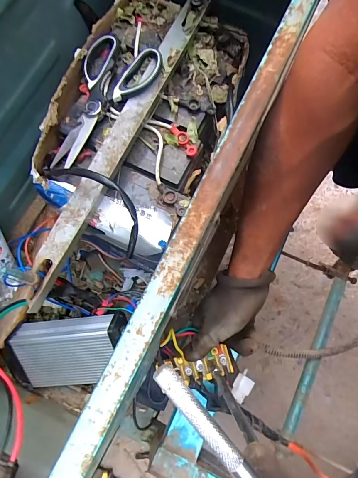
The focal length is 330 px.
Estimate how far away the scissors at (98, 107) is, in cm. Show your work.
Opposite edges: (160, 53), (49, 167)
Real size across the line of sight ≈ 19.6 cm
Size in the image = sqrt((160 - 49)^2 + (167 - 53)^2) = 159 px
Distance = focal length * real size / size in the image = 330 * 19.6 / 159 = 40.7 cm
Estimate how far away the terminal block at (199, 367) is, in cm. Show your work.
Opposite edges: (163, 363), (234, 362)
Real size across the line of sight ≈ 9.0 cm
Size in the image = sqrt((234 - 163)^2 + (363 - 362)^2) = 71 px
Distance = focal length * real size / size in the image = 330 * 9.0 / 71 = 41.8 cm
